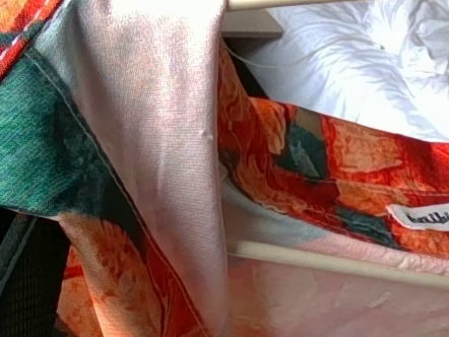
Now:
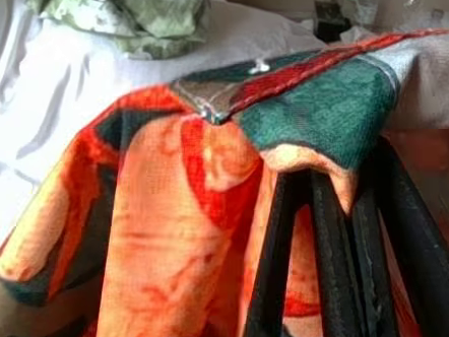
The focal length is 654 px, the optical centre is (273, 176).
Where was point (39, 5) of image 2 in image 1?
out of view
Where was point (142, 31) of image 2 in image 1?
out of view
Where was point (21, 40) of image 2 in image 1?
out of view
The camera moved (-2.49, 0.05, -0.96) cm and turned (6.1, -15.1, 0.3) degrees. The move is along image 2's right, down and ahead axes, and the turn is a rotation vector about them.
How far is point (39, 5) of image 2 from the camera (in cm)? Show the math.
Same point in image 1: out of view, so can't triangulate
Depth ≈ 86.6 cm
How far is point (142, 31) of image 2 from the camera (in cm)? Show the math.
Same point in image 1: out of view, so can't triangulate
Depth ≈ 88.7 cm
